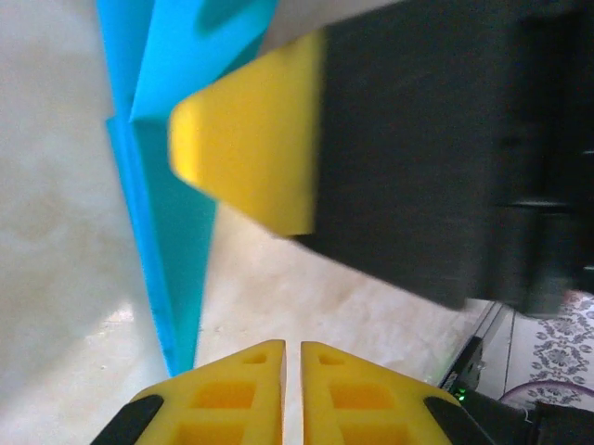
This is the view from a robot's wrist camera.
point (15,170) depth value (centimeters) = 8.0
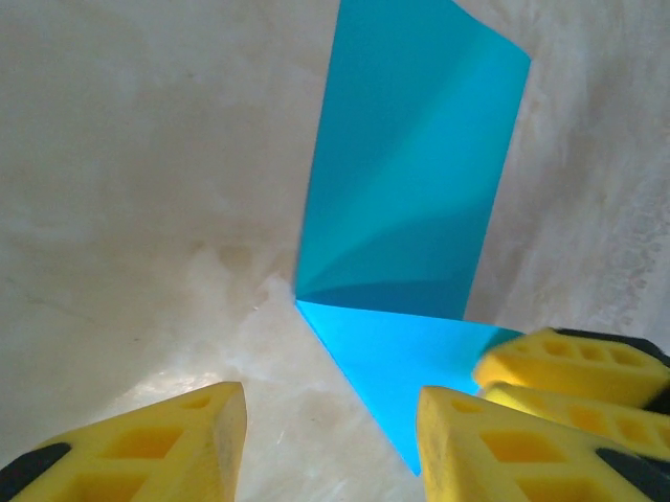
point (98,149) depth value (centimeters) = 7.9
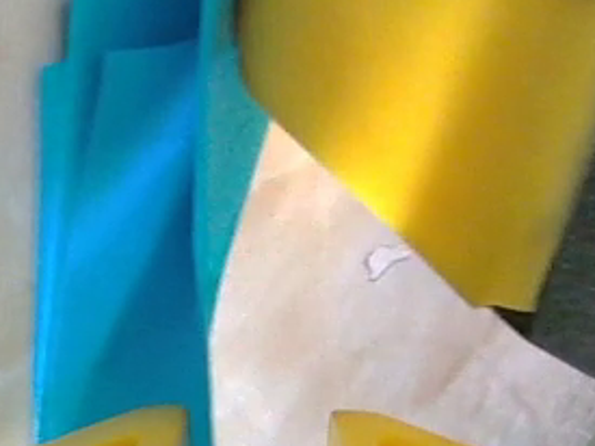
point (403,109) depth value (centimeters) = 7.9
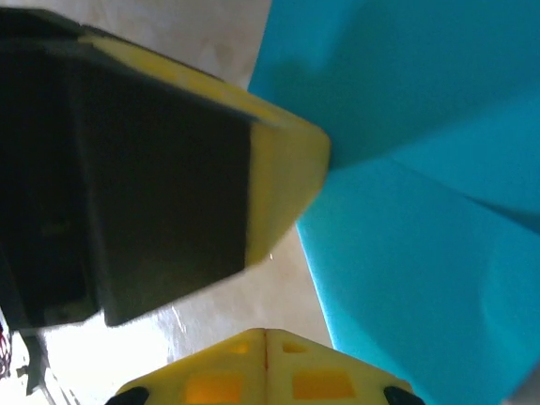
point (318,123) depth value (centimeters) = 11.0
